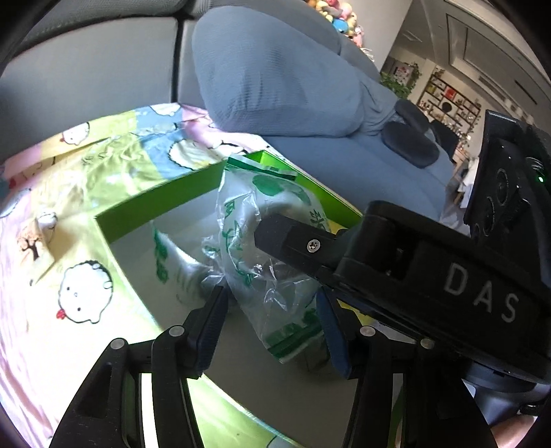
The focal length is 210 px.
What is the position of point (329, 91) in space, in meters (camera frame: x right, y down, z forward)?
(0.180, -0.462, 0.551)

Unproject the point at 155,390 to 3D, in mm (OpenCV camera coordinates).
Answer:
(-36, 47, 45)

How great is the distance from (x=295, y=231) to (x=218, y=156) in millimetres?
355

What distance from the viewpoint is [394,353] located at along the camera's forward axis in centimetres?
6.3

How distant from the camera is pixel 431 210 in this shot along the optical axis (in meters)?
0.60

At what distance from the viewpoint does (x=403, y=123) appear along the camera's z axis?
44.33 inches

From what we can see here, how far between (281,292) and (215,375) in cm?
10.3

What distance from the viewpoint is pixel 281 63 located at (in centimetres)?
39.0

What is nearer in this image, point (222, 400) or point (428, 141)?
point (222, 400)

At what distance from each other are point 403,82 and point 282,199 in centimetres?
502.1

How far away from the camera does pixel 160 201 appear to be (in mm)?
171

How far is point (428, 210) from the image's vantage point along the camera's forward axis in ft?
1.93

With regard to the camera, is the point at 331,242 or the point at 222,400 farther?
the point at 222,400

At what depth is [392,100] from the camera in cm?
105.7

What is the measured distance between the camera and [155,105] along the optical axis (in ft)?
1.32

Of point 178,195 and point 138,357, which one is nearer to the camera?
point 138,357

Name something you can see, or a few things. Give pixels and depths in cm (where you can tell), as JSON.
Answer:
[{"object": "green-walled box", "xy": [155, 204], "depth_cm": 16.8}, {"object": "pastel cartoon-print cloth", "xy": [80, 221]}]

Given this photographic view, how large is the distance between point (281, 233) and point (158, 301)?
14.3 cm
